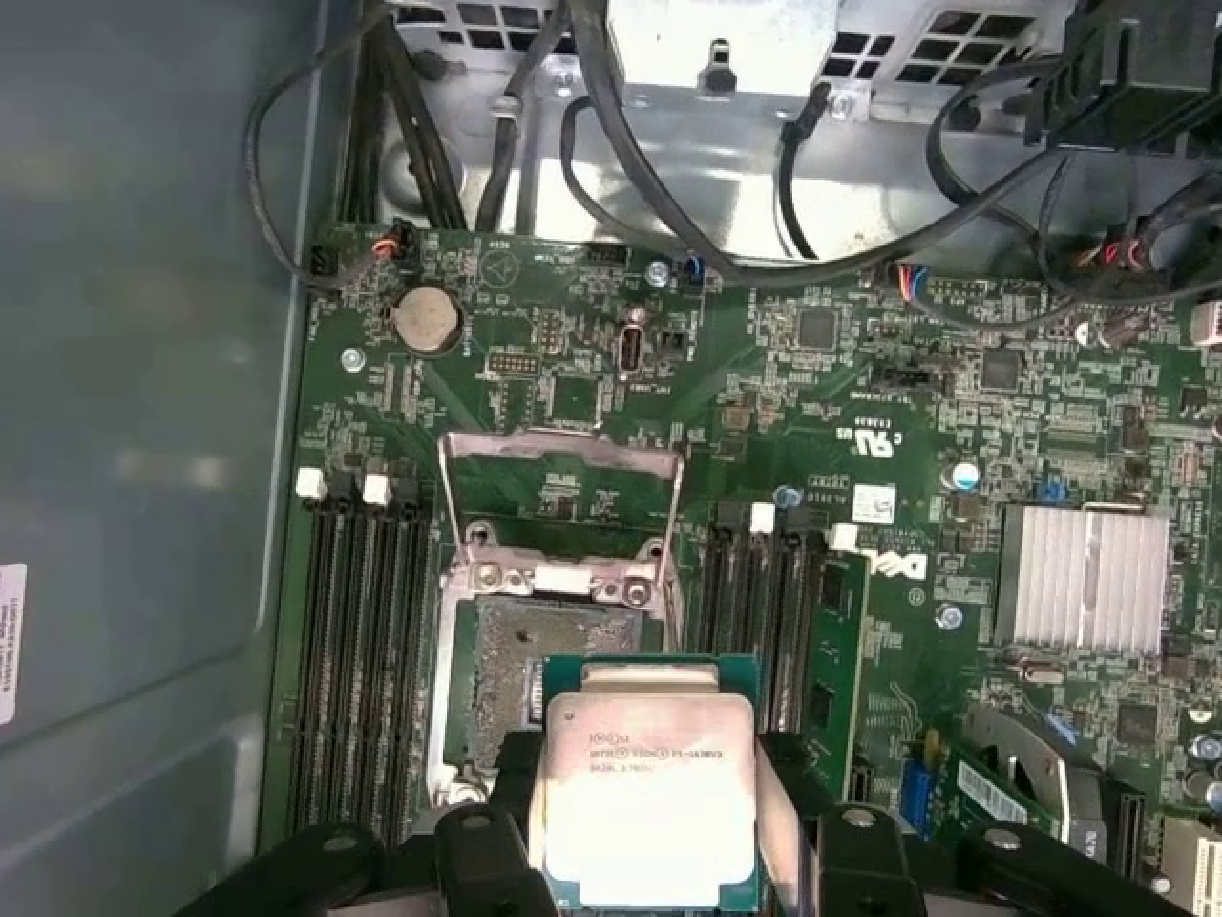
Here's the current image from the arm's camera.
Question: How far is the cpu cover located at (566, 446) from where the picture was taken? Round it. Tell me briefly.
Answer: Its depth is about 24 cm.

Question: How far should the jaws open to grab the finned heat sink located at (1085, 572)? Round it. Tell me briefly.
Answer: 5 cm or so.

